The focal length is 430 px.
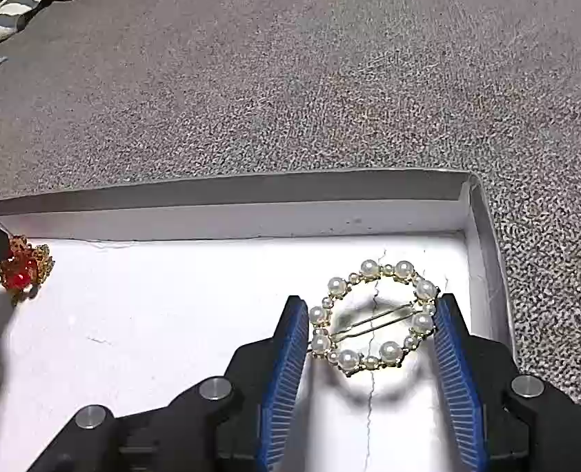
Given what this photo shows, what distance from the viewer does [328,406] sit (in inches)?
5.25

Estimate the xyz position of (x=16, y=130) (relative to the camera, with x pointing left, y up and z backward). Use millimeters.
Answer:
(301, 104, -378)

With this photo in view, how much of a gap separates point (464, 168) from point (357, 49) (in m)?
0.14

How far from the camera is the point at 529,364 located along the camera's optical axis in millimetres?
120

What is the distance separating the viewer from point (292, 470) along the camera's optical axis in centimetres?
12.3

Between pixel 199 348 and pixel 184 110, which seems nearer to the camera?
pixel 199 348

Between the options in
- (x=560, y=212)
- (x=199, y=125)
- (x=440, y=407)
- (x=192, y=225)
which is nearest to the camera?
(x=440, y=407)

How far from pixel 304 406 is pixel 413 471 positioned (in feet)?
0.14

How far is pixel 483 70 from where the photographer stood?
8.90 inches

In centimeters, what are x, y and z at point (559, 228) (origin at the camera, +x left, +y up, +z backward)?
(-10.7, 0.2, -14.6)

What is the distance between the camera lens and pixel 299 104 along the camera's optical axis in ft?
0.82

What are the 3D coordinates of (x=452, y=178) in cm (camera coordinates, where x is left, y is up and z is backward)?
(-5.5, 1.9, -13.6)

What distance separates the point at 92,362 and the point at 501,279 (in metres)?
0.17

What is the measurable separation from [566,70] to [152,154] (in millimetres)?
269

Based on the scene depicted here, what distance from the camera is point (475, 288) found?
0.433 ft

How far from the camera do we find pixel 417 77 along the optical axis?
0.24 metres

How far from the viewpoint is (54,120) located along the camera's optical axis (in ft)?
1.16

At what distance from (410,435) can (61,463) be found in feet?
0.33

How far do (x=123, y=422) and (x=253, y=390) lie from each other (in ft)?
0.10

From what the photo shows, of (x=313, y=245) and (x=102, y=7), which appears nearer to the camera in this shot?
(x=313, y=245)

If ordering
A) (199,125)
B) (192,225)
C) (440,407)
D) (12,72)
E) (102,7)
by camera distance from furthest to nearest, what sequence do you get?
(102,7)
(12,72)
(199,125)
(192,225)
(440,407)

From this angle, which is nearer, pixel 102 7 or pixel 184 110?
pixel 184 110

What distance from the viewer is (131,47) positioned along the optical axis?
0.41m
